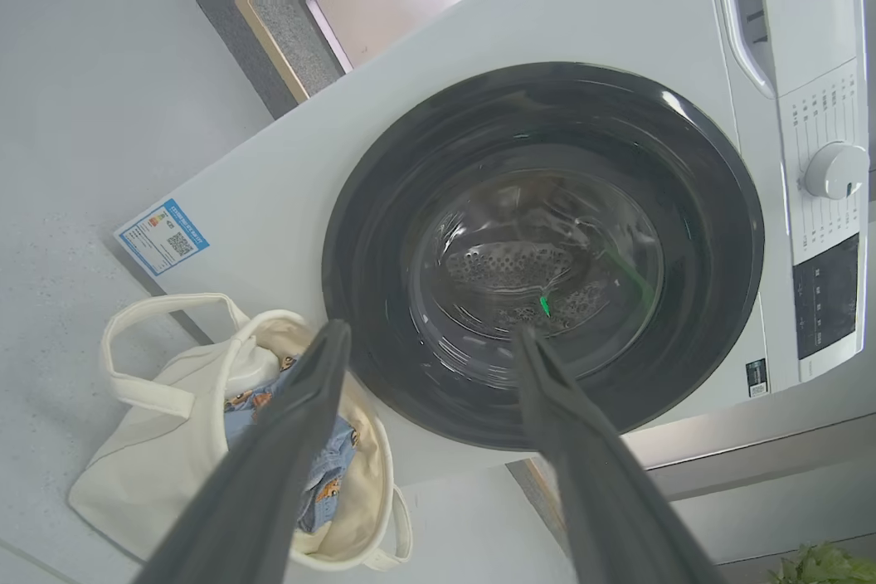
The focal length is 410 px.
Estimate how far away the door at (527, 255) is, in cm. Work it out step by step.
Physical size ≈ 48.6 cm
Endpoints: (324, 293), (759, 213)
Size in pixels = √((759 - 324)² + (293 - 213)²) = 442 px
Depth = focal length × physical size / size in pixels = 410 × 48.6 / 442 = 45.1 cm
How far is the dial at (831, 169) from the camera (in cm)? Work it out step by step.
Physical size ≈ 6.2 cm
Endpoints: (806, 165), (867, 176)
Size in pixels = √((867 - 806)² + (176 - 165)²) = 62 px
Depth = focal length × physical size / size in pixels = 410 × 6.2 / 62 = 41.0 cm
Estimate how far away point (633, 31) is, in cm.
36.3
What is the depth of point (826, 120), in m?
0.384
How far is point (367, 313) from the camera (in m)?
0.516
